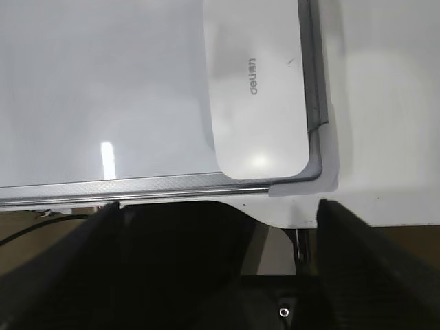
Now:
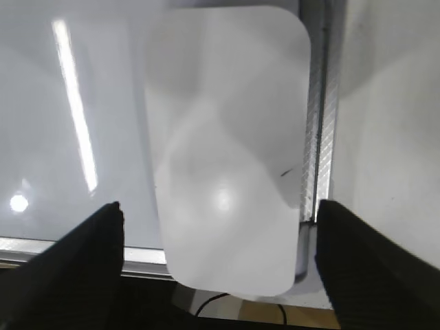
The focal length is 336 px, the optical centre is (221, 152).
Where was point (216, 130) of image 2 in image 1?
[245, 42]
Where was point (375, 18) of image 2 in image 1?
out of view
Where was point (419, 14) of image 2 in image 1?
out of view
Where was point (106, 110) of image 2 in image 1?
[171, 71]
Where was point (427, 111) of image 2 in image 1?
[384, 39]
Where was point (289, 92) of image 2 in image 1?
[286, 11]
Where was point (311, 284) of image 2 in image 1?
[327, 182]
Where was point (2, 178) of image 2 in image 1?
[93, 136]
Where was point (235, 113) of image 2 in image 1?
[256, 30]
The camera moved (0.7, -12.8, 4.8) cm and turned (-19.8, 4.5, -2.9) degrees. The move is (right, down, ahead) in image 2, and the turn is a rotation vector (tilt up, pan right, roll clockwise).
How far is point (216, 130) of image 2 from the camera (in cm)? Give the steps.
In image 1: (245, 42)
Lens distortion: small
Without the rotation = (245, 42) rotated by (19.8, -4.5, 2.9) degrees = (230, -108)
Shift in y = -108 - 130 = -238 px
Pixels from centre = -108 - 152 = -260 px
Depth = (focal length * move down - pixels from centre * move ahead) / shift = (336 * (-12.8) - (-260) * 4.8) / (-238) = (-4300.8 - (-1248)) / (-238) = -3052.8 / (-238) = 12.8 cm
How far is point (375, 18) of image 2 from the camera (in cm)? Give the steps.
In image 1: out of view, so can't triangulate
Depth by eye ~ 14.2 cm
